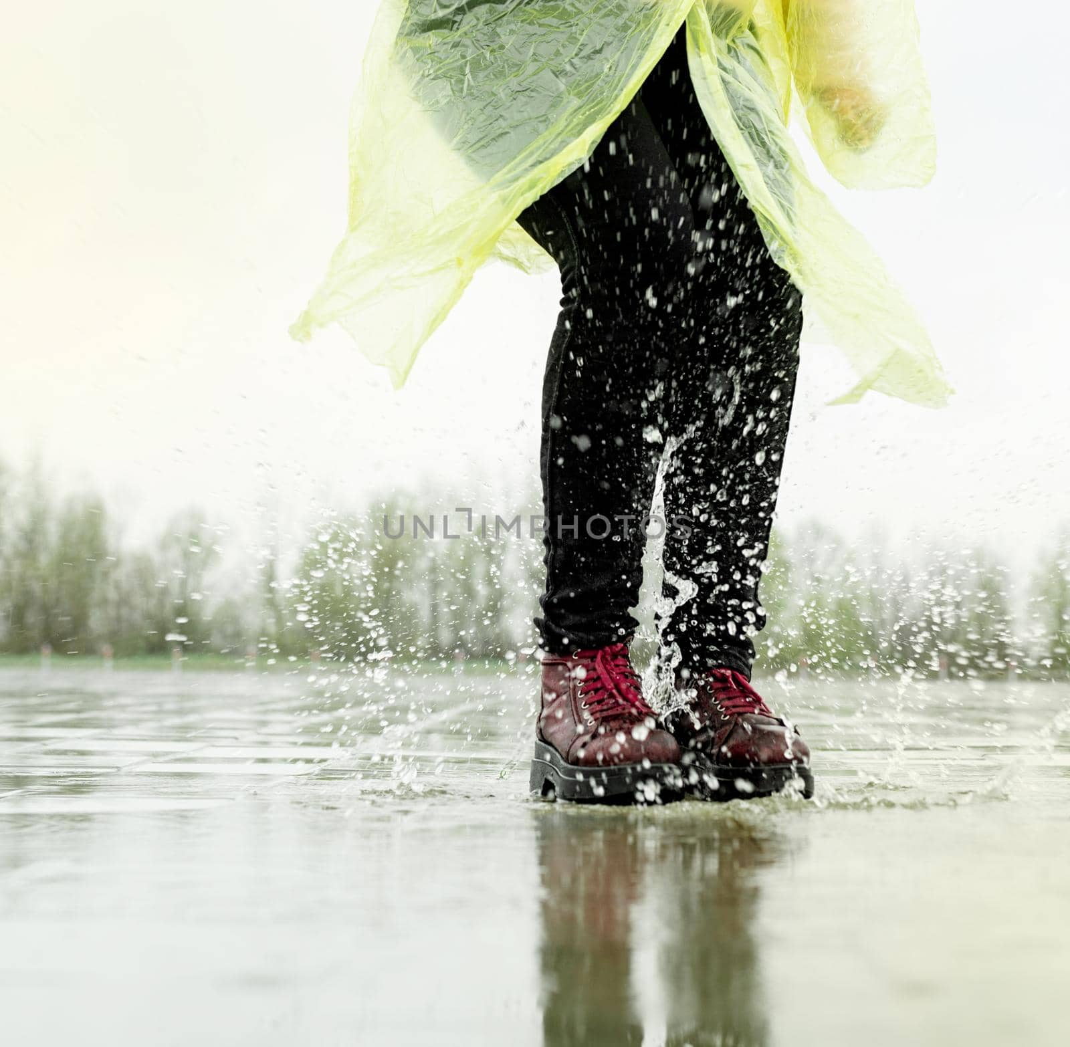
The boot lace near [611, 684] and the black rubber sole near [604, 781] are 0.13 m apart.
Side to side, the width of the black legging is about 0.31 m.
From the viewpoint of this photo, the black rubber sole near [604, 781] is 1.94 m away.
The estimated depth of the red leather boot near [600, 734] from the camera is 1.96 m.
